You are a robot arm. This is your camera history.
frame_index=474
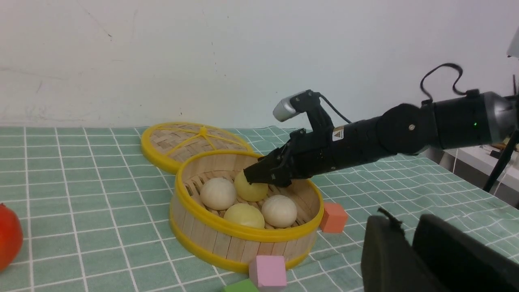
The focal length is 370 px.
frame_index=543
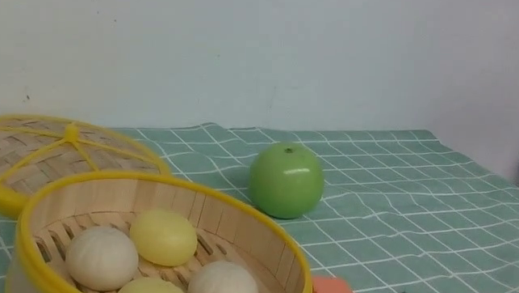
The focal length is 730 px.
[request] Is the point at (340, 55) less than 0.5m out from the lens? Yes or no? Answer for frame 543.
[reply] no
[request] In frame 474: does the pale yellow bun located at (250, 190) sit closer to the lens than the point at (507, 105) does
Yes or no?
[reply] no
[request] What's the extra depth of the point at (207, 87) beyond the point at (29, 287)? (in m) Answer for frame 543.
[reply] Just about 0.492m.
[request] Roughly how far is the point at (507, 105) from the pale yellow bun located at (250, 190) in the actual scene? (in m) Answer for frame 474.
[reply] That's roughly 0.347m.
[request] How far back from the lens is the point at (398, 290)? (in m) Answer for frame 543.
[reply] Looks like 0.732m.
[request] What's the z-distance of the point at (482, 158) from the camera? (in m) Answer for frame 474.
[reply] I'd say 1.247m.
